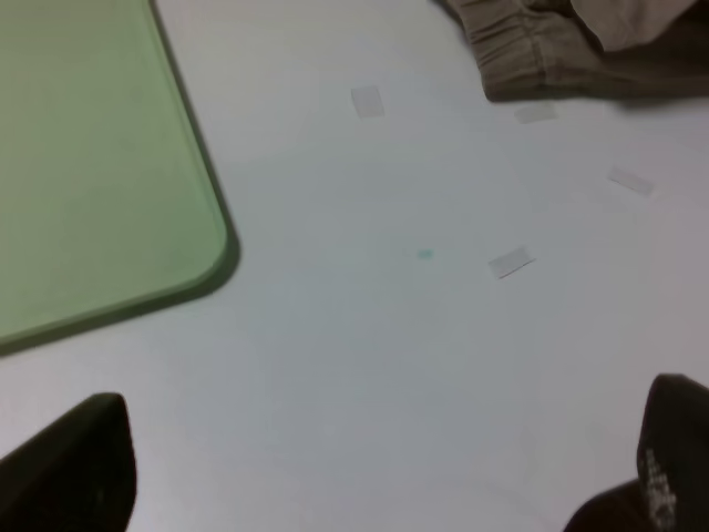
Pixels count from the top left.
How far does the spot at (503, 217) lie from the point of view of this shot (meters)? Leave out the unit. 0.428
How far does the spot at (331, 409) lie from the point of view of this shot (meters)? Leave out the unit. 0.358
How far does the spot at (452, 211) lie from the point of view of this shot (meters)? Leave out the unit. 0.430
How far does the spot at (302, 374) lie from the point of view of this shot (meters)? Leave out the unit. 0.368
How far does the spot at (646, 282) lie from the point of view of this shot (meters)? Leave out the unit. 0.405
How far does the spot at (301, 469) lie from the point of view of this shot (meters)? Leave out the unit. 0.341
